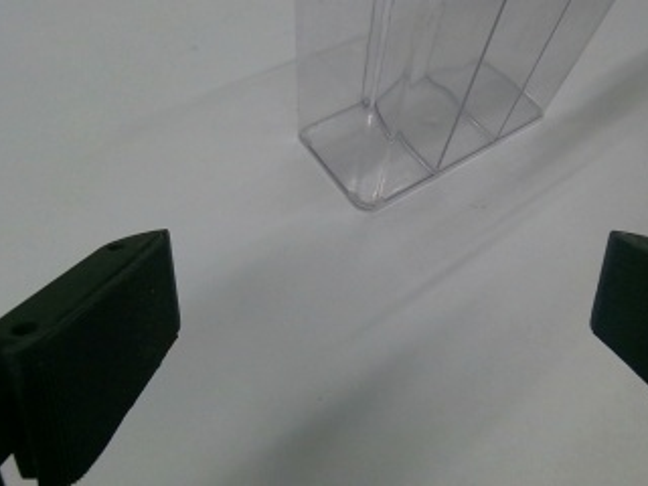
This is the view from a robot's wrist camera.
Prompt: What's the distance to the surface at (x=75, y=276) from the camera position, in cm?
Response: About 7.5 cm.

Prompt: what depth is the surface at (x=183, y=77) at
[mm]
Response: About 236 mm.

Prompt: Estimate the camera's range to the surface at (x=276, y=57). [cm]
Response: About 24.8 cm.

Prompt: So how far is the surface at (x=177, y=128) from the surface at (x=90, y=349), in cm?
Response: About 17.0 cm.

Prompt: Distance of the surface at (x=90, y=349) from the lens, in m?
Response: About 0.069 m.

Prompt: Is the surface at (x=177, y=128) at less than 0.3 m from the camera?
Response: Yep.

